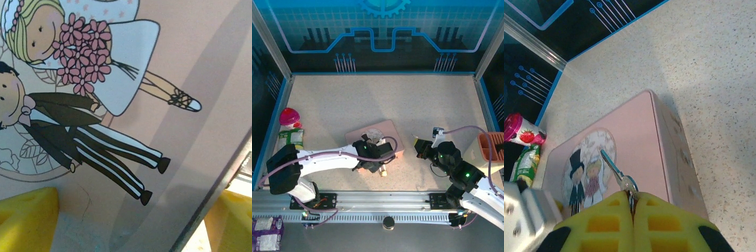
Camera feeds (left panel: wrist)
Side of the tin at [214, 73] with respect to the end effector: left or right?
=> right
